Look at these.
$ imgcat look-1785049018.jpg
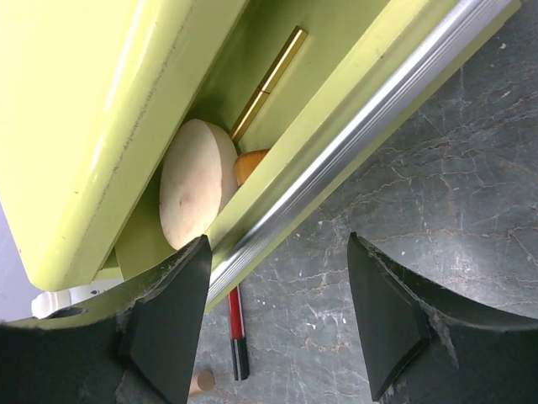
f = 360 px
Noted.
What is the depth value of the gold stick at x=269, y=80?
209 millimetres
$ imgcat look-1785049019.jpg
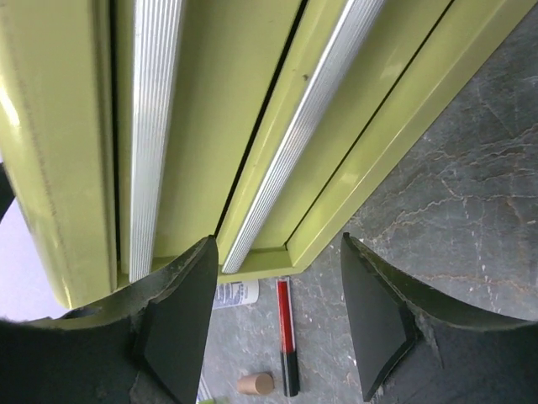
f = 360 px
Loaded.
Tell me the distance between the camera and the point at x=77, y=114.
116 millimetres
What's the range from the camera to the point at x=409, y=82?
166 millimetres
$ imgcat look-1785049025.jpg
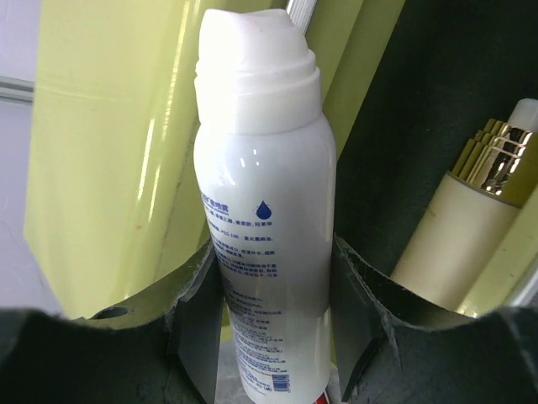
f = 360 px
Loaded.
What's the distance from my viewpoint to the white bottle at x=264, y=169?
93 millimetres
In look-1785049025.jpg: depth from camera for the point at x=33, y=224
243 millimetres
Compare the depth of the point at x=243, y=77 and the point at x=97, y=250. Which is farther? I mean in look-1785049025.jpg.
the point at x=97, y=250
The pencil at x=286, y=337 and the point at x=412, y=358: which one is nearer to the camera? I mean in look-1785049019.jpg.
the point at x=412, y=358
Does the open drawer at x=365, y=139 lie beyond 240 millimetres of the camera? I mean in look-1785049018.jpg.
no
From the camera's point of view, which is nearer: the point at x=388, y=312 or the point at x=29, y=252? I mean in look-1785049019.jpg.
the point at x=388, y=312
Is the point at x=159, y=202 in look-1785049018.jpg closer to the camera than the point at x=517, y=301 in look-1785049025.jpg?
no
